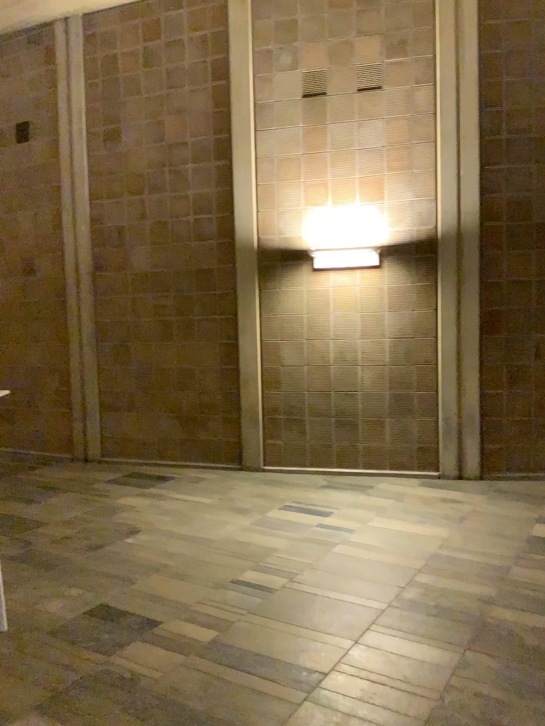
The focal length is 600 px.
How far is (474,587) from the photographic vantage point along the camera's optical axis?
3.28m

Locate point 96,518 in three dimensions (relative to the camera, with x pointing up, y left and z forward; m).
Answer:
(-1.23, 1.31, 4.52)

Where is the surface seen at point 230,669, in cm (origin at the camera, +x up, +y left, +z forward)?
(-133, 18, 256)

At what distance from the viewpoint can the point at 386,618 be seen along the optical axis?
9.71ft

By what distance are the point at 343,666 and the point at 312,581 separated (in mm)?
863

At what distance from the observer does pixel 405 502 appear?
15.6ft

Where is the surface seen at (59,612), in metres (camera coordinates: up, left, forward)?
(-1.32, 1.08, 3.09)

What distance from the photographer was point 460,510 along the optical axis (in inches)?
177

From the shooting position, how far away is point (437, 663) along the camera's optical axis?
8.39 ft

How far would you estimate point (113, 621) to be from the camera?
3.00 metres

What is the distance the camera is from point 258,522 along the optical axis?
175 inches

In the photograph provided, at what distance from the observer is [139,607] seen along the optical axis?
124 inches

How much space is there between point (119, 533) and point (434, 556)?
6.98ft

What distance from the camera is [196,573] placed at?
3.55 meters
